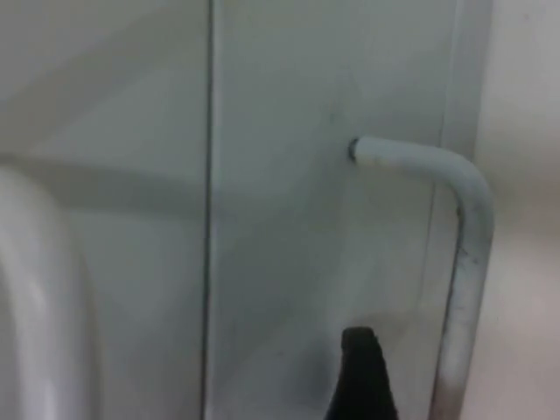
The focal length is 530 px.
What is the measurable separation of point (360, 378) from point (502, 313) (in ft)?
0.181

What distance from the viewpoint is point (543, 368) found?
5.70 inches

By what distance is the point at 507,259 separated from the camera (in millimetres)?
148

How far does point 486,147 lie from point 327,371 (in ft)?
0.244

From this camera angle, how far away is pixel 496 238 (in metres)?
0.150

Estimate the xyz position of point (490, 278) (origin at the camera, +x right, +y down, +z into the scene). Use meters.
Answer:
(0.058, 0.017, 0.152)

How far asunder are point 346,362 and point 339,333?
0.039ft

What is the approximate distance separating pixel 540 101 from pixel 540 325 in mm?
59

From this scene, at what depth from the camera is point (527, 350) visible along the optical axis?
14.7 cm

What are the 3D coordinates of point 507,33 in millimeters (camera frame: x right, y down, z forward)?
(59, -49, 141)

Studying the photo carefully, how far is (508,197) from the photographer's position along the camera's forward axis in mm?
146

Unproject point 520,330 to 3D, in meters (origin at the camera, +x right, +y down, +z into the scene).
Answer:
(0.065, 0.030, 0.148)

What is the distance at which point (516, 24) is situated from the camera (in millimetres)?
140

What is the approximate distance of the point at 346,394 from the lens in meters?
0.116

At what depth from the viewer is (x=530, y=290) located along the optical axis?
0.145m

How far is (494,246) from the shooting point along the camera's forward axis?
0.150 m
